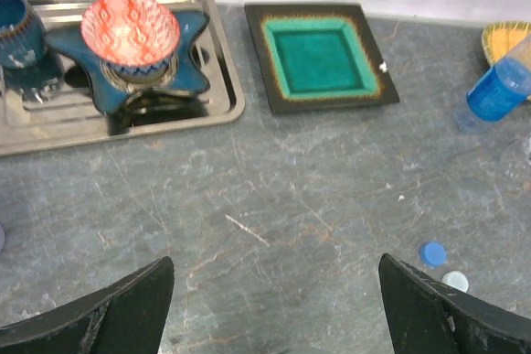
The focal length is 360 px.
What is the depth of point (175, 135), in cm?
48.5
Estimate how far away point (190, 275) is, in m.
0.43
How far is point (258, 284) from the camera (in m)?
0.44
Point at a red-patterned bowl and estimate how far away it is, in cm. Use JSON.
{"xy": [133, 34], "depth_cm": 49.1}
